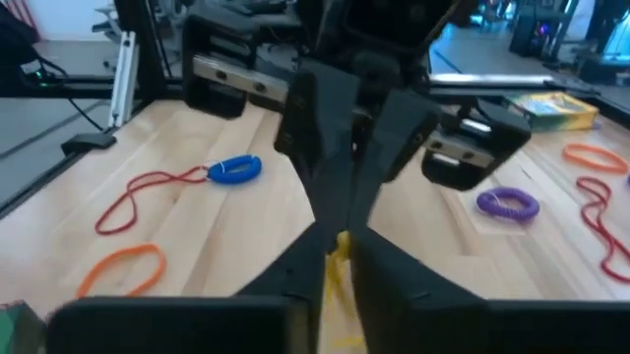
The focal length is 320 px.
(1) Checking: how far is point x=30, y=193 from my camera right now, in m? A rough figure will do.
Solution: 0.32
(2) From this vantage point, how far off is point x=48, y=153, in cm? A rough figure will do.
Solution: 40
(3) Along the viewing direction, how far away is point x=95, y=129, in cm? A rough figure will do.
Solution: 45
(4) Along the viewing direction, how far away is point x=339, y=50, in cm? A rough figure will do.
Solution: 16
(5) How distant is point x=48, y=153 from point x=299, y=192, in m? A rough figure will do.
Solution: 0.33
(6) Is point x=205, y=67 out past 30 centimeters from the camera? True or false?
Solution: False
